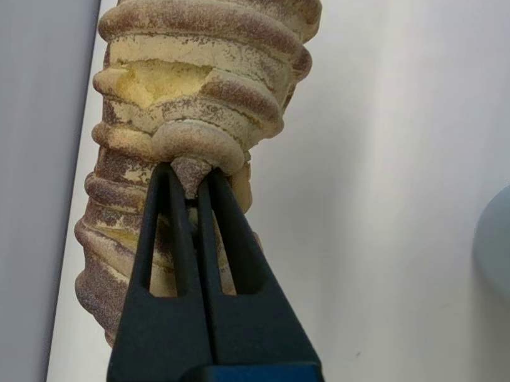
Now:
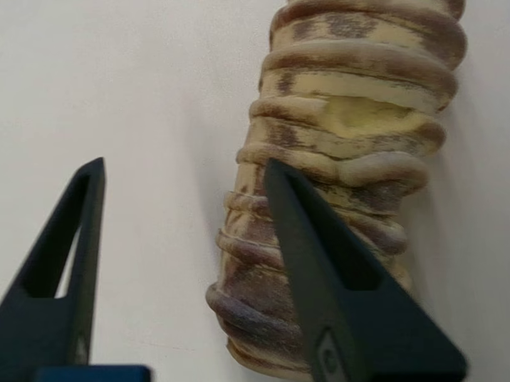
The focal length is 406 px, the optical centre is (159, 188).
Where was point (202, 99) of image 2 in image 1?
out of view
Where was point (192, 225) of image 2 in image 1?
[454, 16]
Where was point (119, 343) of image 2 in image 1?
[331, 111]
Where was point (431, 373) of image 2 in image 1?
on the gripper
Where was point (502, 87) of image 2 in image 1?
out of view
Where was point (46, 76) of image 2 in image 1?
out of view
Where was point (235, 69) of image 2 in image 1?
out of view
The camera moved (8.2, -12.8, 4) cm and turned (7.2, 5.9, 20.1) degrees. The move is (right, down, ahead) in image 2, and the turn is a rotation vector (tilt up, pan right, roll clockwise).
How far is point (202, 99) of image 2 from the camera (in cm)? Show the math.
In image 1: out of view, so can't triangulate
Depth ≈ 20.2 cm
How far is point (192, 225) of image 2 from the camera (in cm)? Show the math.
In image 1: (454, 16)
Lens distortion: small
Corrected for the turn = (454, 16) rotated by (-7.2, -5.9, -20.1) degrees = (323, 7)
Parallax in y = 7 − 225 = -218 px
Pixels from centre = 7 − 188 = -181 px
Depth = (focal length × move down − pixels from centre × move ahead) / parallax = (406 × (-12.8) − (-181) × 4) / (-218) = (-5196.8 − (-724)) / (-218) = -4472.8 / (-218) = 20.5 cm
